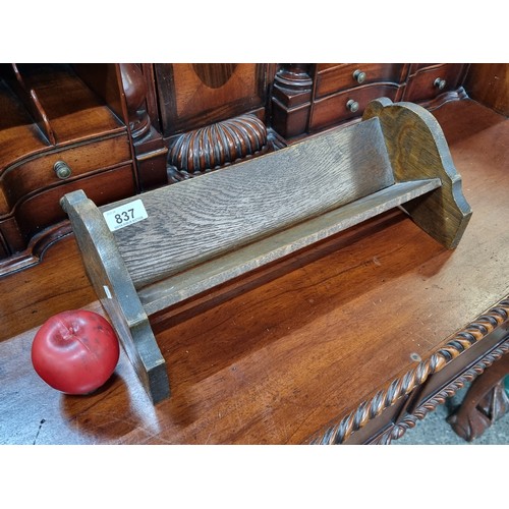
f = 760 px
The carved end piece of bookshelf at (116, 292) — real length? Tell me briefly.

Looks like 20.3 cm.

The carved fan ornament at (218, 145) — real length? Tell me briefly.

Looks like 12.9 cm.

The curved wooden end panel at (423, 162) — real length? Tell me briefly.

Looks like 18.3 cm.

